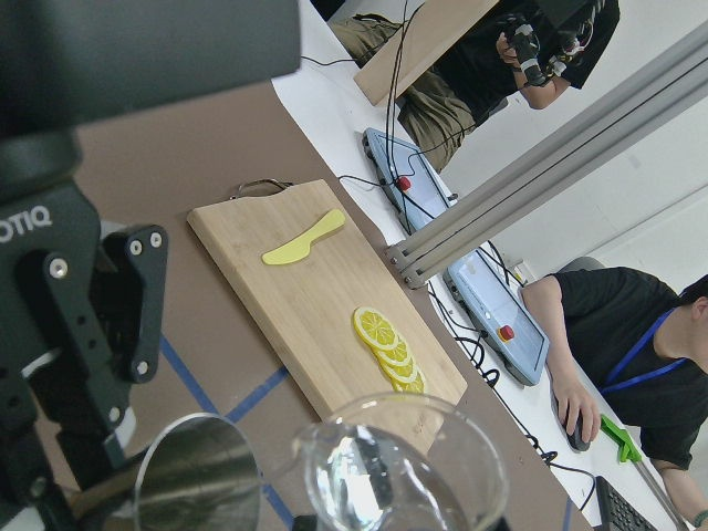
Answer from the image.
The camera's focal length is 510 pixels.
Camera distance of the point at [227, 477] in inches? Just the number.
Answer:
6.8
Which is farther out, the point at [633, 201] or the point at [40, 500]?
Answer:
point at [633, 201]
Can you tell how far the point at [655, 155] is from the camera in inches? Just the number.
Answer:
86.9
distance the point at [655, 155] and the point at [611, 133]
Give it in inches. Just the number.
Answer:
77.8
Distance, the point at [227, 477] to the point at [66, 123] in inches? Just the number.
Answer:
5.6
